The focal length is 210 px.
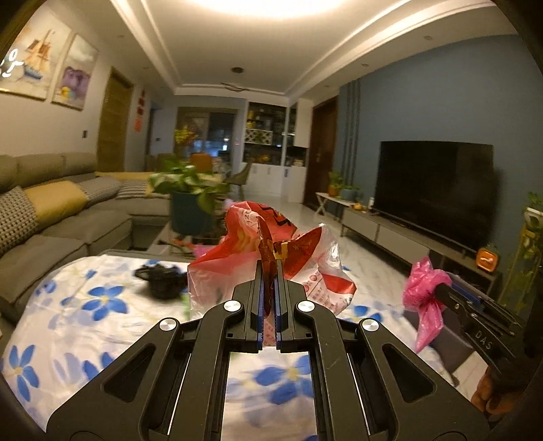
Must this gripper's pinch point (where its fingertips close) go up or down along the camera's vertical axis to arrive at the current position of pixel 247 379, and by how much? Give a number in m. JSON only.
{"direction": "down", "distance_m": 0.175}

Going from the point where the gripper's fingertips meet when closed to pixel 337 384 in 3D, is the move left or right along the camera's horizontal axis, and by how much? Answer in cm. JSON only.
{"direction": "right", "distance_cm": 2.0}

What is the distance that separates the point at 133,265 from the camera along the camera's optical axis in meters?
0.395

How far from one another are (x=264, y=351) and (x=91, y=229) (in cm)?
129.5

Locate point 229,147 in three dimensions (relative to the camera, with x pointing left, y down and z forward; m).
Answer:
(0.992, -1.721, 4.872)

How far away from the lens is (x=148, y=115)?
139.65 inches

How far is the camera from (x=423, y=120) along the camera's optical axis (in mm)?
1564

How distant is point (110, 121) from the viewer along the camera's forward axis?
217.8 cm

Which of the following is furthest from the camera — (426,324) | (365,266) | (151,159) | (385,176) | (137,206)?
(151,159)

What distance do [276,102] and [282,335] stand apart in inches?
214.35

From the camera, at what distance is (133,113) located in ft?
9.233

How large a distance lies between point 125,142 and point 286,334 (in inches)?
153.02

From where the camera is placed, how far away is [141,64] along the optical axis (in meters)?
2.213

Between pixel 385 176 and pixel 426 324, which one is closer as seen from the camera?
pixel 426 324

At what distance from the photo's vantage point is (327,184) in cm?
373.5

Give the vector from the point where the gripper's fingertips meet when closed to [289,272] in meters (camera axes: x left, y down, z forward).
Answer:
(-0.014, 0.005, 0.013)

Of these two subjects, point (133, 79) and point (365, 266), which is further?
point (133, 79)

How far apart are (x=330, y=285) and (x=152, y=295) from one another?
33.1cm

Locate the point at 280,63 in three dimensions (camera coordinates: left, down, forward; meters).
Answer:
(-0.194, -2.678, 2.896)

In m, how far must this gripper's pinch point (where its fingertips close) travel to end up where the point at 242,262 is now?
0.019

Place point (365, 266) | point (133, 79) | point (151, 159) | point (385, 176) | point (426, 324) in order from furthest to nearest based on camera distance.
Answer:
point (151, 159)
point (133, 79)
point (385, 176)
point (365, 266)
point (426, 324)

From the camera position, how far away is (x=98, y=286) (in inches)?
11.07

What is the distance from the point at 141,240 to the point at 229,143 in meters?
3.917

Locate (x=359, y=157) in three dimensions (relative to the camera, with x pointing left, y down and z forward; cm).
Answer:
(-132.8, -88.3, 277.6)

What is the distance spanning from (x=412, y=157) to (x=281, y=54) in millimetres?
2532

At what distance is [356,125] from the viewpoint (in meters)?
2.786

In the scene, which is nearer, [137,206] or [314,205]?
[137,206]
